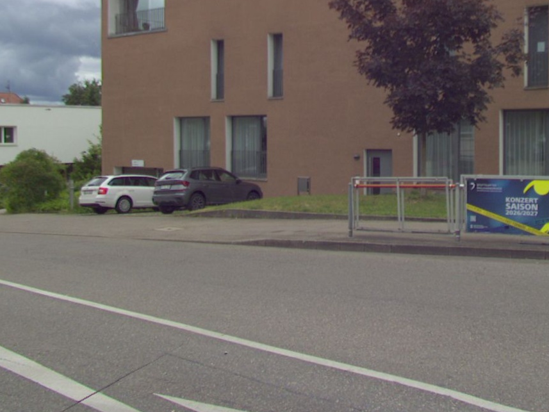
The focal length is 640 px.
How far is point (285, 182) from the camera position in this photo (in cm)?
2565

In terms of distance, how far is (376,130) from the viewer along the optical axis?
2296 centimetres

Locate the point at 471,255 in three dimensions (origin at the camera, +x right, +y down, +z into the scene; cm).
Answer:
(310, 76, 997)

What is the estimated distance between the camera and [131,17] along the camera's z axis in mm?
31907

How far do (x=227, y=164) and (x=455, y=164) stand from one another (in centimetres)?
1015

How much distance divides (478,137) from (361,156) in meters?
4.55

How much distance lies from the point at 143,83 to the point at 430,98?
716 inches

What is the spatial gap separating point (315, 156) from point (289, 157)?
4.21 feet

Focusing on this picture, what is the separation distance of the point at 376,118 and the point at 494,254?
13705mm

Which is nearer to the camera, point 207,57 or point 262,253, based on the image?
point 262,253

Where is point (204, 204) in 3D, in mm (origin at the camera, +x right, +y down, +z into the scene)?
(-2318, -76, 21600)

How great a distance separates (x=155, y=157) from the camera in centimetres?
3003

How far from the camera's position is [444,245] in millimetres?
10407

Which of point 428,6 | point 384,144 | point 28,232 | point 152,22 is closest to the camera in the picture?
point 428,6

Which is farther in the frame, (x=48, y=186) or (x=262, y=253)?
(x=48, y=186)

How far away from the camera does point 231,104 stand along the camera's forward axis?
27.0m

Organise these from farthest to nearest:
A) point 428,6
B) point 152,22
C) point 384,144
point 152,22
point 384,144
point 428,6

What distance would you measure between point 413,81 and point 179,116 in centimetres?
1579

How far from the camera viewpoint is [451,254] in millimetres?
10164

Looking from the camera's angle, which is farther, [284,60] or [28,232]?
[284,60]

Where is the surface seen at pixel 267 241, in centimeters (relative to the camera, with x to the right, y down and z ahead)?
(-12, 65, 1254)

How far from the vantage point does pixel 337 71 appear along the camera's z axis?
23.7 metres

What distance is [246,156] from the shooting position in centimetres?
2729
